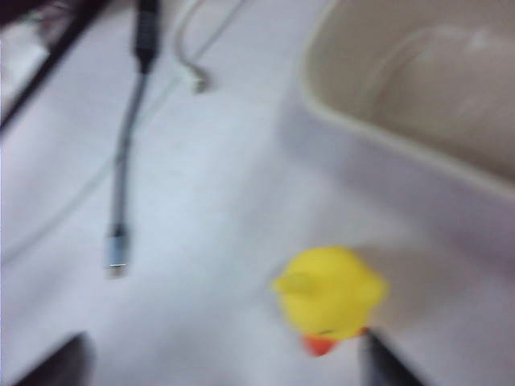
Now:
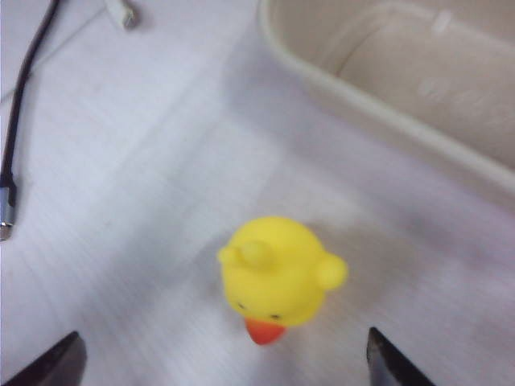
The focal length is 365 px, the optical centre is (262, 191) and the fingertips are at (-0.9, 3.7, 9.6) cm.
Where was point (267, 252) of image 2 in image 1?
[310, 282]
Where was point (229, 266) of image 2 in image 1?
[282, 294]
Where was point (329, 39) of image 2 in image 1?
[368, 72]
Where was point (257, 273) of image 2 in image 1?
[305, 298]
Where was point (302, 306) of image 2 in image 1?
[346, 323]
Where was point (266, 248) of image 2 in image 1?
[309, 279]
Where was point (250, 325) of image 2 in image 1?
[303, 339]
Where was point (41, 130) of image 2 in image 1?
[142, 186]
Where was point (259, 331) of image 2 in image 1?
[313, 345]
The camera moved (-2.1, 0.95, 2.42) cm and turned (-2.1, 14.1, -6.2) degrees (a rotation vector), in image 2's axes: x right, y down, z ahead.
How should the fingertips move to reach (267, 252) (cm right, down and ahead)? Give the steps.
In image 1: (310, 282)
Lens distortion: small
Without the rotation = (310, 282) rotated by (2.1, -14.1, 6.2) degrees = (211, 268)
Shift in x = 211 − 267 = -56 px
Pixels from centre = 211 − 262 = -51 px
Depth = (focal length × move right − pixels from centre × move ahead) ÷ shift = (365 × (-2.1) − (-51) × 2.42) ÷ (-56) = (-766.5 − (-123.42)) ÷ (-56) = -643.08 ÷ (-56) = 11.5 cm
Right of the camera = (x − centre x) × depth ÷ focal length = (267 − 262) × 11.5 ÷ 365 = 0.2 cm
Down from the camera = (y − centre y) × depth ÷ focal length = (252 − 191) × 11.5 ÷ 365 = 1.9 cm
From the fingertips = (right, down, depth) − fingertips = (0.2, 1.9, 11.5) − (-0.9, 3.7, 9.6) = (1.1, -1.8, 1.9) cm
Would closing now pinch that exact spot? no
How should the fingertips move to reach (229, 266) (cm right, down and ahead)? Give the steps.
In image 1: (282, 294)
Lens distortion: small
Without the rotation = (282, 294) rotated by (2.1, -14.1, 6.2) degrees = (181, 278)
Shift in x = 181 − 229 = -48 px
Pixels from centre = 181 − 262 = -81 px
Depth = (focal length × move right − pixels from centre × move ahead) ÷ shift = (365 × (-2.1) − (-81) × 2.42) ÷ (-48) = (-766.5 − (-196.02)) ÷ (-48) = -570.48 ÷ (-48) = 11.9 cm
Right of the camera = (x − centre x) × depth ÷ focal length = (229 − 262) × 11.9 ÷ 365 = -1.1 cm
Down from the camera = (y − centre y) × depth ÷ focal length = (266 − 191) × 11.9 ÷ 365 = 2.4 cm
From the fingertips = (right, down, depth) − fingertips = (-1.1, 2.4, 11.9) − (-0.9, 3.7, 9.6) = (-0.2, -1.3, 2.3) cm
Would closing now pinch that exact spot? no
